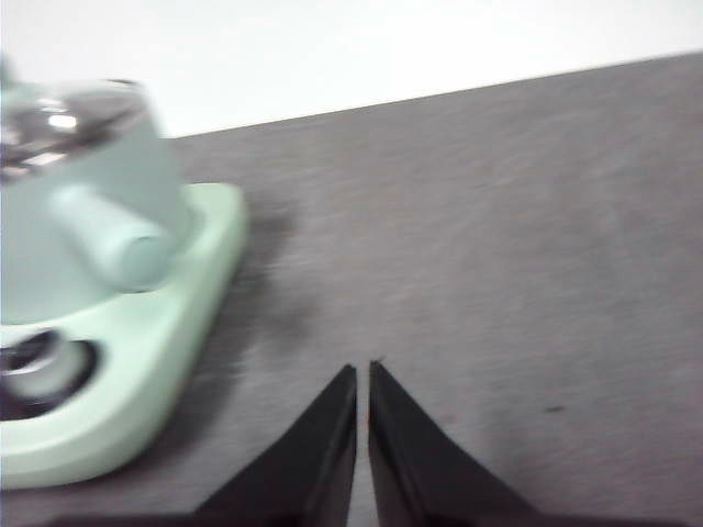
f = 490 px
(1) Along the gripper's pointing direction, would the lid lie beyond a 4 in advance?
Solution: yes
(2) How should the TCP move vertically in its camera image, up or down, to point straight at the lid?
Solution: up
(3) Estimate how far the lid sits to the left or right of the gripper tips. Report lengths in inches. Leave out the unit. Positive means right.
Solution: -7.3
